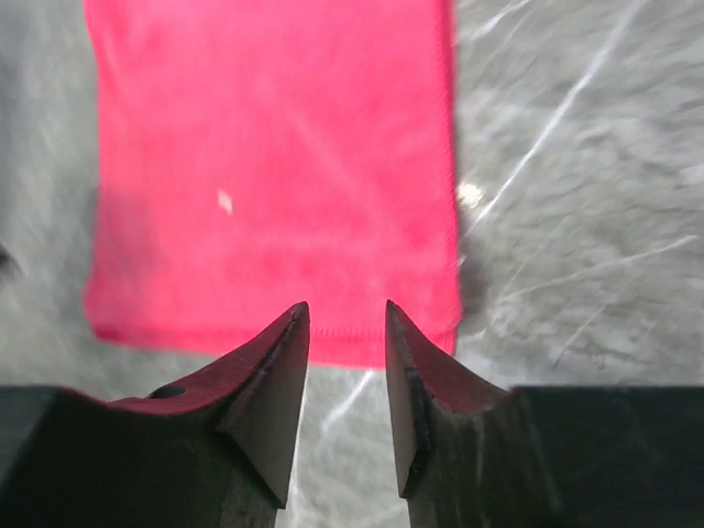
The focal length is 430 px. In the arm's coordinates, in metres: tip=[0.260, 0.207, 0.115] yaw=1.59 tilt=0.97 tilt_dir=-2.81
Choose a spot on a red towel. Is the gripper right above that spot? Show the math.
Red towel: at (275, 134)
Going straight down, the gripper lands at: (427, 298)
Error right in the picture ≈ -0.099 m
Error up in the picture ≈ 0.104 m
Picture right, in the arm's axes = (cos(yaw), sin(yaw)) = (cos(1.59), sin(1.59)) = (-0.019, 1.000)
Picture up, in the arm's axes = (-sin(yaw), cos(yaw)) = (-1.000, -0.019)
Move = error right × picture right + error up × picture up = -0.099 × (-0.019, 1.000) + 0.104 × (-1.000, -0.019) = (-0.102, -0.101) m
Goal = tip + move = (0.260, 0.207) + (-0.102, -0.101) = (0.158, 0.106) m
Distance to move = √((-0.102)² + (-0.101)²) = 0.144 m
Lined up (within 0.02 m)? 0.144 ≥ 0.02, so no
